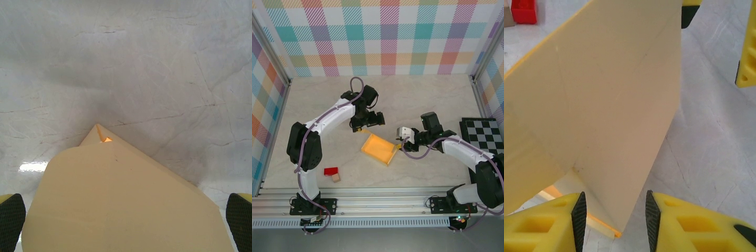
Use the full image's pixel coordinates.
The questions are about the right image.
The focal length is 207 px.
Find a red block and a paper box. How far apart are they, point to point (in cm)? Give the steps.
Red block: at (524, 12), depth ~ 28.6 cm
Paper box: at (605, 94), depth ~ 9.2 cm
Offset across the image ~ 19.0 cm
Depth offset = 28.6 - 9.2 = 19.4 cm
Total distance = sqrt(offset across the image**2 + depth offset**2) = sqrt(19.0**2 + 19.4**2) = 27.2 cm
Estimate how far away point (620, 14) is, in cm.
9.0
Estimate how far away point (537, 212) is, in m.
0.07
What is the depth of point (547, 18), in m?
0.32
